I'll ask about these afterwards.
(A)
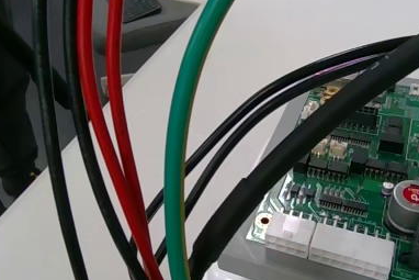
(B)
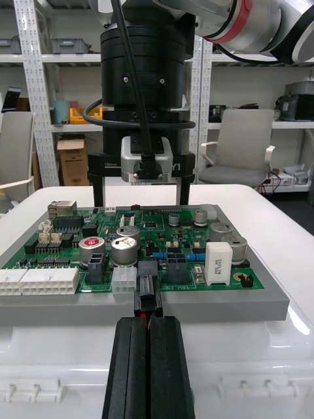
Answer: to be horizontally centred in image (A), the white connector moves left.
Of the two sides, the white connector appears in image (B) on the left.
